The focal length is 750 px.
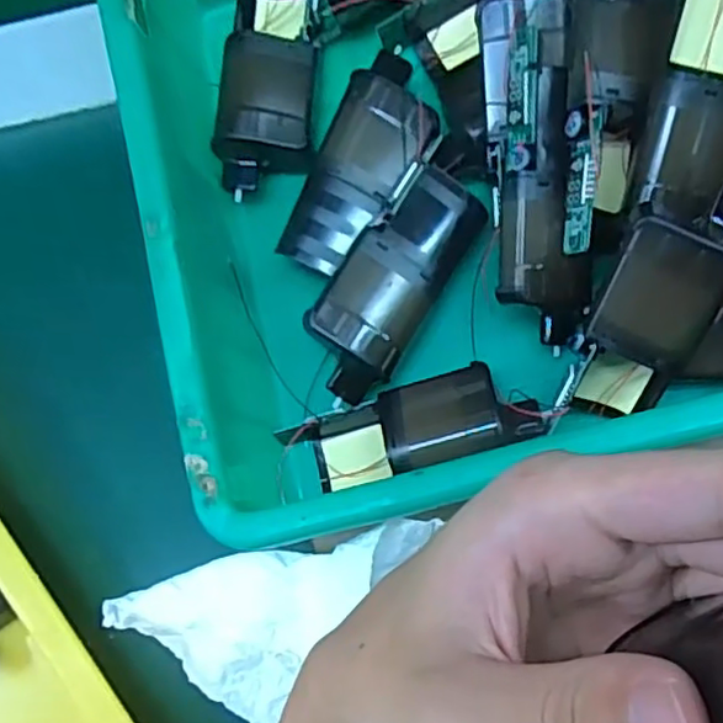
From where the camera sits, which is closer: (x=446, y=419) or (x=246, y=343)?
(x=446, y=419)

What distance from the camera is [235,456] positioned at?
0.862 feet

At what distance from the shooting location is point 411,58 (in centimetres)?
33.5

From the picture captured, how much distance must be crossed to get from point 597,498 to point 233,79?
0.813 feet

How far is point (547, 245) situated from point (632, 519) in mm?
154

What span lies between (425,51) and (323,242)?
0.094 m

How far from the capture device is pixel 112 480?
317 mm

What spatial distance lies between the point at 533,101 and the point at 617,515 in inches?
6.68

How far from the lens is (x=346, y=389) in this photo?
293mm

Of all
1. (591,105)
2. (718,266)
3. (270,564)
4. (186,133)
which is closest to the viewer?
(718,266)

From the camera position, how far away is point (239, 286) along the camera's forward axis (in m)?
0.312

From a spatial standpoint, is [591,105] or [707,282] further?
[591,105]

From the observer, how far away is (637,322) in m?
0.237

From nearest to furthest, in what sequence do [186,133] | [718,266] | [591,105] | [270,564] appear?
[718,266] → [591,105] → [270,564] → [186,133]

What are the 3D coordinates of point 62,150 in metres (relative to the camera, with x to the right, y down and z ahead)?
(-0.128, -0.086, 0.386)

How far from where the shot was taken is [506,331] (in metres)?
0.298

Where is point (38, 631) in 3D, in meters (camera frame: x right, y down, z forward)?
(-0.117, 0.101, 0.282)

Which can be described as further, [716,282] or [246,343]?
[246,343]

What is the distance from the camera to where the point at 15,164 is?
1.274 ft

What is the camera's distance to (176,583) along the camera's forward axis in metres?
0.285

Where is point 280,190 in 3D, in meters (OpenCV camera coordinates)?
(-0.030, -0.066, 0.344)

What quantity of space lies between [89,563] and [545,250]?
0.684ft

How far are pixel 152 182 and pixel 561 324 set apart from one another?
0.147 meters
